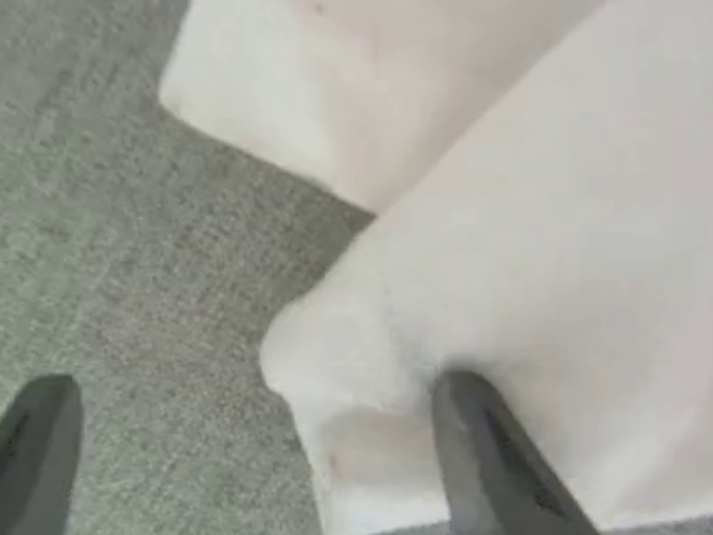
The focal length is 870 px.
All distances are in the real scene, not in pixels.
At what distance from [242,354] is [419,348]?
2.4 centimetres

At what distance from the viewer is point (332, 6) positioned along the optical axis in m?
0.097

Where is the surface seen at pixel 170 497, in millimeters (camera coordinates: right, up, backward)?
(-26, -32, -117)

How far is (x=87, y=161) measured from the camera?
0.105m

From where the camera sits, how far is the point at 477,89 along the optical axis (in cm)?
10.0

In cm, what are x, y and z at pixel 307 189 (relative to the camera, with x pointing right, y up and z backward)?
(-0.6, 0.9, -10.5)

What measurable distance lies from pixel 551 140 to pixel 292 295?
3.6 centimetres

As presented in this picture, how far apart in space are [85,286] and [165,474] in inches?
1.10

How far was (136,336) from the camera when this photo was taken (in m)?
0.111

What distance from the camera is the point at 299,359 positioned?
0.340 feet

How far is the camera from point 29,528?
0.081 m

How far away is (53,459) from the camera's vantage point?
89 mm

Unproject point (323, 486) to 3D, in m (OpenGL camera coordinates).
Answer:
(-0.004, -0.028, -0.110)

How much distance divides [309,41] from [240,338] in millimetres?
38

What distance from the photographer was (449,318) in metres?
0.101

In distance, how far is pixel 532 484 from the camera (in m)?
0.084
